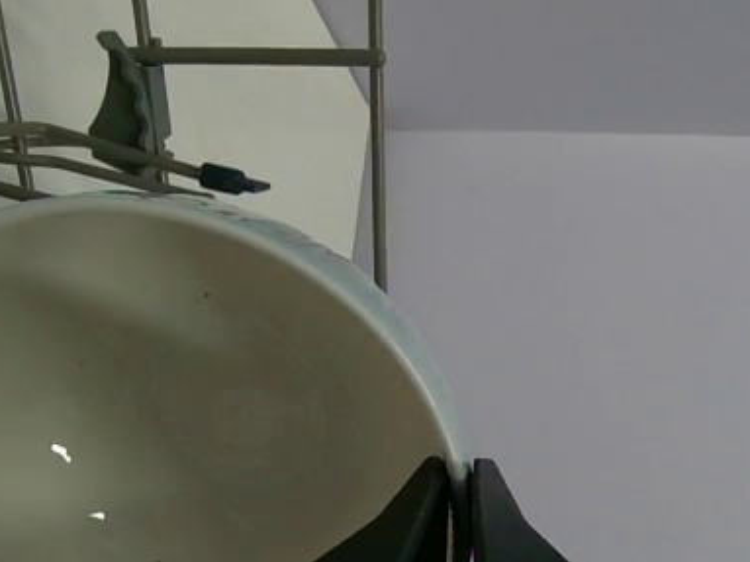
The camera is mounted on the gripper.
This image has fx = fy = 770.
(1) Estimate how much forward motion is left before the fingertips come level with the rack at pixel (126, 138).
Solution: 14.3cm ahead.
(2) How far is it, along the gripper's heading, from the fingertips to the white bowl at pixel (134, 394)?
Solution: Something like 1.6cm.
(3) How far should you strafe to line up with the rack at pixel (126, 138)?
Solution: It comes to 11.8cm to the left.
